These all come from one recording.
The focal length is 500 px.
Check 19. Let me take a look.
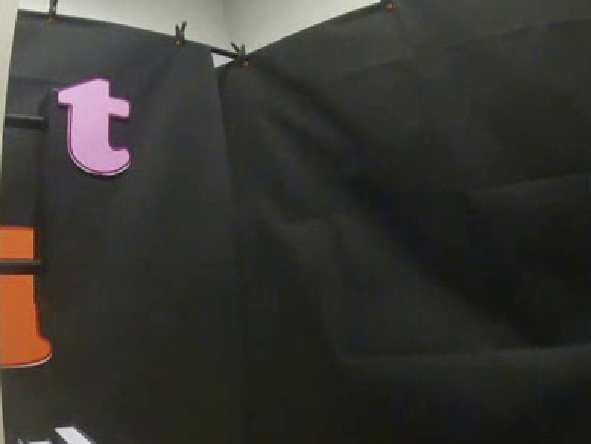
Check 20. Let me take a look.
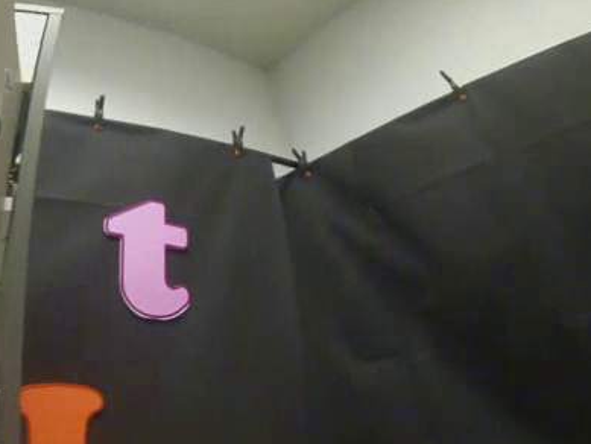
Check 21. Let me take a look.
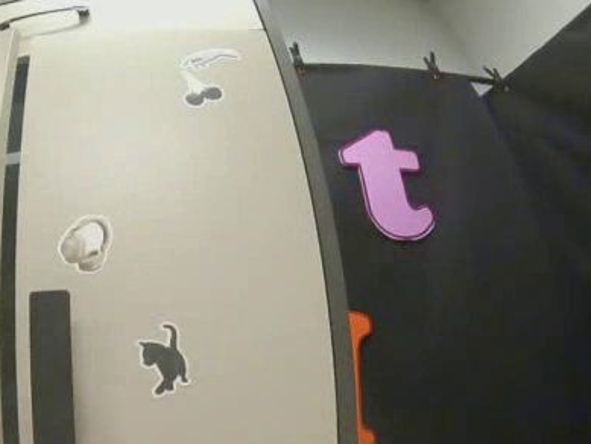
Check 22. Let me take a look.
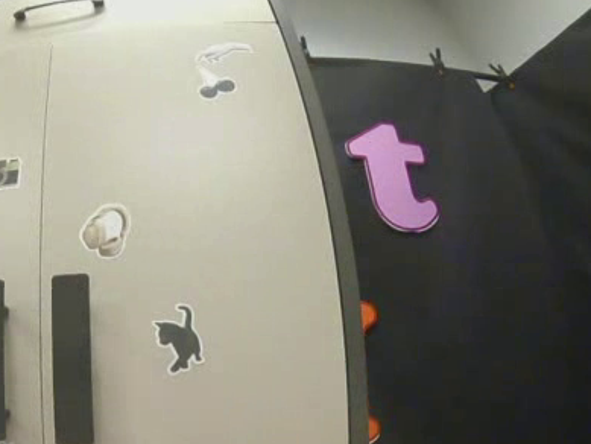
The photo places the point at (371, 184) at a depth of 46.5 inches.
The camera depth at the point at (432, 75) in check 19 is 43.6 inches.
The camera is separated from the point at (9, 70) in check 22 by 20.3 inches.
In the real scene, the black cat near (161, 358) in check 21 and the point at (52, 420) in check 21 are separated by 4.5 inches, point to point.
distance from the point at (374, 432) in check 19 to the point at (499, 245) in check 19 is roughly 21.6 inches
